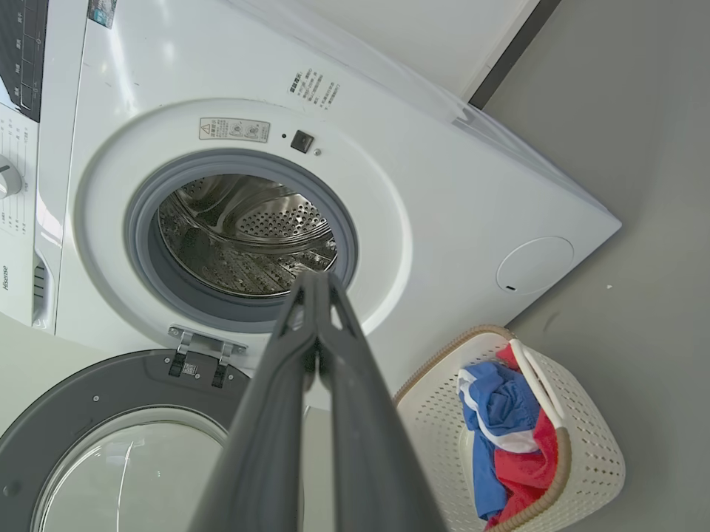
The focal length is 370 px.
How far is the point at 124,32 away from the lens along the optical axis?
321 mm

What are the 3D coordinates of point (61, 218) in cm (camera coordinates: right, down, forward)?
(-39.2, -6.4, 44.0)

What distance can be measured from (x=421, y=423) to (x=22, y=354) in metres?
1.39

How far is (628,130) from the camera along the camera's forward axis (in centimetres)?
62.4

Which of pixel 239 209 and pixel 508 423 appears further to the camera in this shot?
pixel 239 209

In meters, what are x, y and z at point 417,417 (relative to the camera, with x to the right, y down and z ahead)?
(0.108, 0.269, 0.665)

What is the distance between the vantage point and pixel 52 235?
45.6 centimetres

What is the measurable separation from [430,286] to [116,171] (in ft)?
1.51

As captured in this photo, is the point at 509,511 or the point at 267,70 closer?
the point at 267,70

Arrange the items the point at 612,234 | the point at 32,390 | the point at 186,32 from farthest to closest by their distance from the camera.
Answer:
the point at 32,390 > the point at 612,234 > the point at 186,32

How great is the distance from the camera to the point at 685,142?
1.769 ft

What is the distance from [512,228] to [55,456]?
70.9cm

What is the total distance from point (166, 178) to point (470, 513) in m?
0.66

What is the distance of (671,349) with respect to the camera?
0.47 metres

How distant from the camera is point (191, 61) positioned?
34.3cm

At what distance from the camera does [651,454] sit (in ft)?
1.49

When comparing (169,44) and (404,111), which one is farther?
(404,111)

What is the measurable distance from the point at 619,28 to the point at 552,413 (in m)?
0.72

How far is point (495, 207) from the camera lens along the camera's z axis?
49.8cm

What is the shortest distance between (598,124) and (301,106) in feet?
1.86

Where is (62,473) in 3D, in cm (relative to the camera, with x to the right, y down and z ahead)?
(-40.6, 29.1, 45.4)

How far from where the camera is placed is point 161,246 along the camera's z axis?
56.4cm

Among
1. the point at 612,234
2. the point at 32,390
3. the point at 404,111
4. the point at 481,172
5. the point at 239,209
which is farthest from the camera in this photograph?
the point at 32,390
